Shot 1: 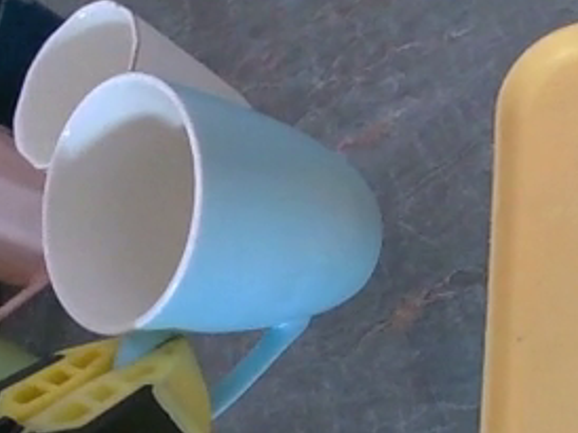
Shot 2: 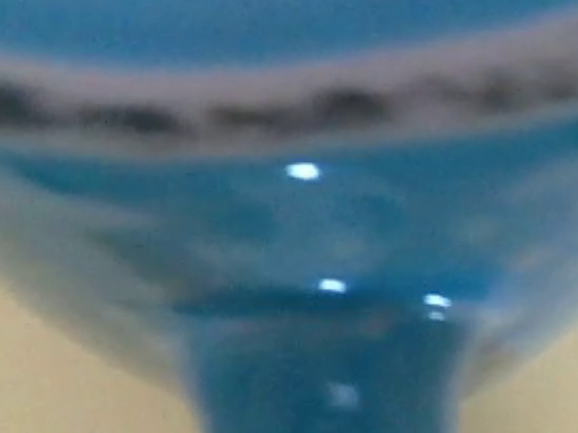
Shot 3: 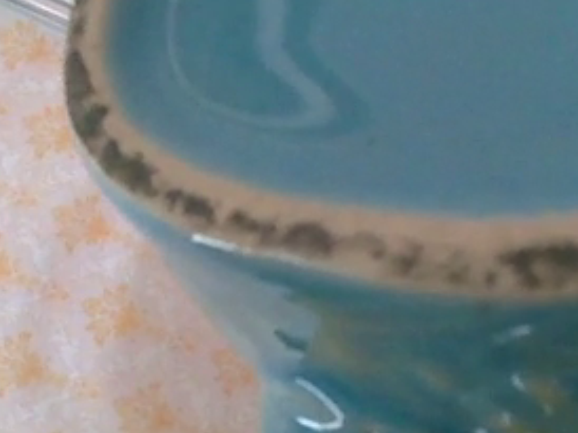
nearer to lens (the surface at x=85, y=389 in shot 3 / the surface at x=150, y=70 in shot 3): surface at x=150, y=70 in shot 3
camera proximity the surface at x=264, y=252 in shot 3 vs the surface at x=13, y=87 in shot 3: surface at x=264, y=252 in shot 3
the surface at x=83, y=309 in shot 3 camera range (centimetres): 76.8
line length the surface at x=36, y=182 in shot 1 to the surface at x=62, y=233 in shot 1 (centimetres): 19.8
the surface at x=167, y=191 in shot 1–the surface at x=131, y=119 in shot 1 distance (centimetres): 3.4
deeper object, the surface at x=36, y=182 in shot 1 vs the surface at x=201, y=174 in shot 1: surface at x=36, y=182 in shot 1
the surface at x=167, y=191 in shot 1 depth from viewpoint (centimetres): 31.3
